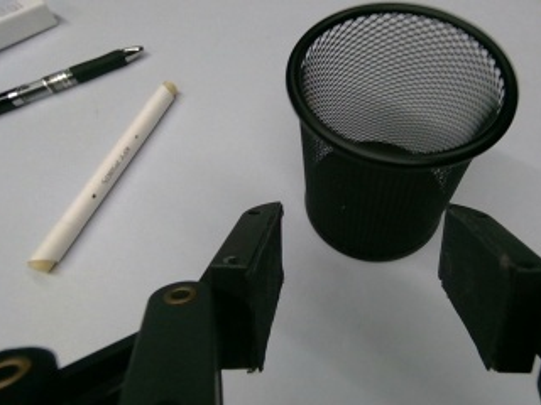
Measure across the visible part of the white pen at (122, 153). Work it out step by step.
Actual span: about 14.4 cm
Edges: (37, 269), (173, 87)
Apparent span = sqrt((173 - 37)^2 + (269 - 87)^2) = 227 px
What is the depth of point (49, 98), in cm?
26.9
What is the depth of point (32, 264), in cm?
19.7
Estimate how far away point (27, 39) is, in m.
0.301
